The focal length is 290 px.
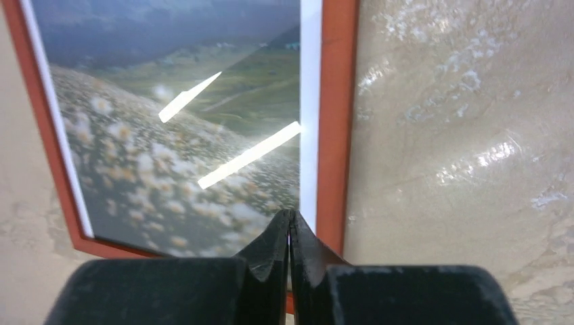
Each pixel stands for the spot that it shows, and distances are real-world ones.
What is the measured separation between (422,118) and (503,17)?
7.0 cm

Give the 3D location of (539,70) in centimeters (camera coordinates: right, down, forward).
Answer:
(14.4, -5.6, 16.9)

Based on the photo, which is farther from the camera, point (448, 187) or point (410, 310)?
point (448, 187)

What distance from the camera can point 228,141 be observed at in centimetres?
24.9

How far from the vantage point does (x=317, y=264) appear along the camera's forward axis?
3.12 inches

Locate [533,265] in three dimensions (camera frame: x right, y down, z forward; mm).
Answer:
(170, 70, 205)

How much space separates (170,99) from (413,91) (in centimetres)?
19.8

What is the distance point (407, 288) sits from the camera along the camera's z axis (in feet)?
0.107

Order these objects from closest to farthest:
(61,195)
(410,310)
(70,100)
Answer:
(410,310) < (70,100) < (61,195)

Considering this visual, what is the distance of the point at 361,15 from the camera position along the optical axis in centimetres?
19.1

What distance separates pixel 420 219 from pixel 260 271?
0.601 feet

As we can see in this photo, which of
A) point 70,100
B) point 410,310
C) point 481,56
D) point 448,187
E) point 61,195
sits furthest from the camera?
point 61,195

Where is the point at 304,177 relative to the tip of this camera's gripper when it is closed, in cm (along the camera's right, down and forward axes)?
(1.2, -1.7, 8.6)

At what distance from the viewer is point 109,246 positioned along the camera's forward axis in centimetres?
34.6

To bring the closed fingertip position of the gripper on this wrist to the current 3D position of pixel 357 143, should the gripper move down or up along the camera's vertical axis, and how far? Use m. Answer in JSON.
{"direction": "up", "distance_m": 0.044}

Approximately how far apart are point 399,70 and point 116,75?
24.6cm

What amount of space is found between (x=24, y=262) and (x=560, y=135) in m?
0.680

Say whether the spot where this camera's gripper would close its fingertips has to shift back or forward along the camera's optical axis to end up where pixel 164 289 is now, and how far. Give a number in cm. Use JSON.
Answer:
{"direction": "back", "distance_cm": 11.6}

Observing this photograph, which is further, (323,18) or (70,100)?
(70,100)

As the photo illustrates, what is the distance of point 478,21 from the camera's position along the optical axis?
0.172 metres

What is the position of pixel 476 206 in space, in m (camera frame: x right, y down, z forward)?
(0.130, 0.028, 0.205)

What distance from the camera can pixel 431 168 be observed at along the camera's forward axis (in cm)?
20.7

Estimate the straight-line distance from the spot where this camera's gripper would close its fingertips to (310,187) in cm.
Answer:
8.9

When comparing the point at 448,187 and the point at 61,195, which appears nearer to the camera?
the point at 448,187

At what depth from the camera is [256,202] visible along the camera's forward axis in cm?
25.8

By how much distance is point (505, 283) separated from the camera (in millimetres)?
215
